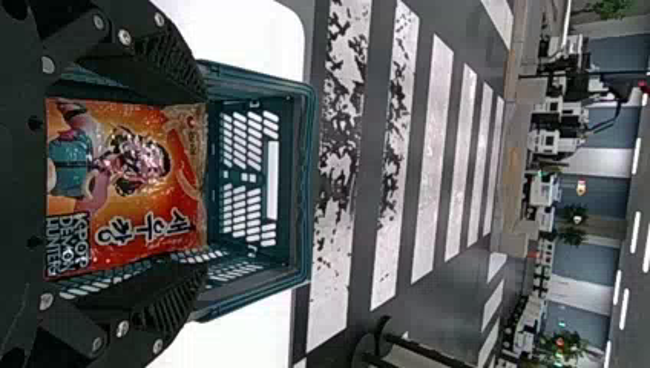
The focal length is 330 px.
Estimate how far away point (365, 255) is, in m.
2.324
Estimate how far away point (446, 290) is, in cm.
401.3
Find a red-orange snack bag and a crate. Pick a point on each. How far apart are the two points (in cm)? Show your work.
Red-orange snack bag: pixel (128, 149), depth ~ 30.6 cm
Crate: pixel (256, 255), depth ~ 39.5 cm
Gap across the image ~ 15.5 cm
Depth gap = 39.5 - 30.6 = 8.9 cm
Straight-line distance = sqrt(gap across the image**2 + depth gap**2) = sqrt(15.5**2 + 8.9**2) = 17.9 cm
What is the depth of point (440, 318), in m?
3.948
